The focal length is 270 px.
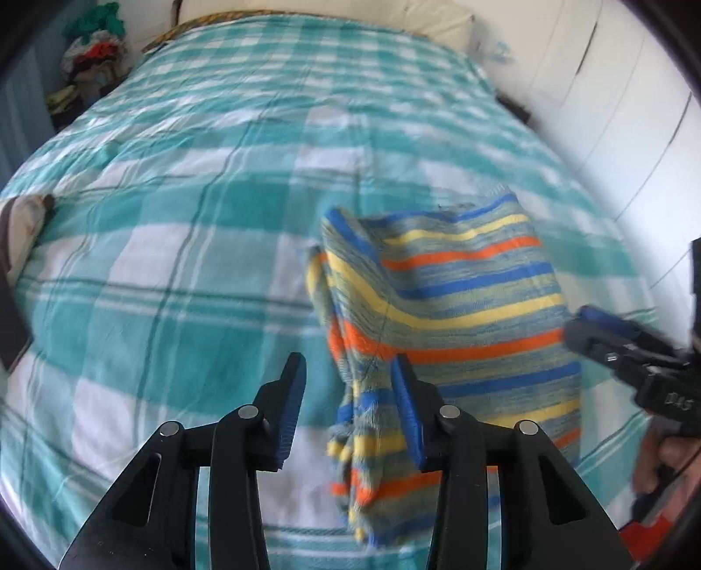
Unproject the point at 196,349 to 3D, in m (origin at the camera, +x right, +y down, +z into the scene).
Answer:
(-0.114, 0.044, 0.179)

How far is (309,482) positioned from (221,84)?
0.87 metres

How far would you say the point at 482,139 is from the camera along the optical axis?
51.2 cm

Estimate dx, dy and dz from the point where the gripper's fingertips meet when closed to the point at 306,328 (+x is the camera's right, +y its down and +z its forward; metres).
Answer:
(-0.031, -0.006, 0.078)

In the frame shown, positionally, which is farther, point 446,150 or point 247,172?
point 446,150

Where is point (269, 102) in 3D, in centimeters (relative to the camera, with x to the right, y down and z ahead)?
(-15.9, -38.6, 44.1)

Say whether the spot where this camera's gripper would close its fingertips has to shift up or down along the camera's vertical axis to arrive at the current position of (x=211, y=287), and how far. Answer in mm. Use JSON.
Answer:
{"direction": "up", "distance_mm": 38}

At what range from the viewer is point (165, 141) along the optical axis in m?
0.33

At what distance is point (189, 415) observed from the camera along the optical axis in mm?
152

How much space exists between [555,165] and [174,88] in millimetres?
1182

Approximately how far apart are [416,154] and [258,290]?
1.048ft

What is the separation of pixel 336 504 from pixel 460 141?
0.60 metres

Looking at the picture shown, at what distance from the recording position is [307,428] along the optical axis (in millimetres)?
167

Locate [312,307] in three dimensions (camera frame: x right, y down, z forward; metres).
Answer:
(-0.028, 0.014, 0.219)

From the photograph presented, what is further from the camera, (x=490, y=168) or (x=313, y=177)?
(x=490, y=168)

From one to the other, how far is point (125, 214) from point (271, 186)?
0.19 metres

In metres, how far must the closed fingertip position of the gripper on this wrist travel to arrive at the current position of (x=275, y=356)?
0.08

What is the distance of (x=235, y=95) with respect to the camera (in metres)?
0.47

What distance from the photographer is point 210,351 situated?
7.13 inches

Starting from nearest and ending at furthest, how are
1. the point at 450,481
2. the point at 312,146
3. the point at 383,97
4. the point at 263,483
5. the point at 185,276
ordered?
the point at 450,481 < the point at 263,483 < the point at 185,276 < the point at 312,146 < the point at 383,97

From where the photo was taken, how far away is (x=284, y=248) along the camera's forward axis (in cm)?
24.4

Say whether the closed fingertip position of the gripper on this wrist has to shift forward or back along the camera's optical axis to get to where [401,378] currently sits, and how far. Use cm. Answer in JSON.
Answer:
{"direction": "back", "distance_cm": 3.4}

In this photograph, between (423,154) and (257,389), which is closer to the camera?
(257,389)

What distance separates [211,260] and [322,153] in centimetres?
21.5

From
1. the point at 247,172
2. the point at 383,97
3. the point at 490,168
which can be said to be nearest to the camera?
the point at 247,172

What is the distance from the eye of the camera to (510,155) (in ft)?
1.61

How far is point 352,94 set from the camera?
55.1 centimetres
